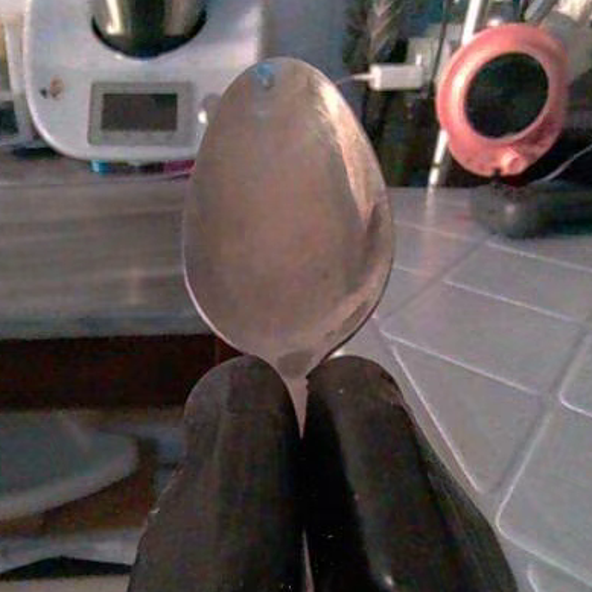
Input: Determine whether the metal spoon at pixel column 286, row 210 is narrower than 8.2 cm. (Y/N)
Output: Y
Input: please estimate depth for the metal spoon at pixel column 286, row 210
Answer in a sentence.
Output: Seen from the camera, the metal spoon at pixel column 286, row 210 lies at a depth of 121 mm.
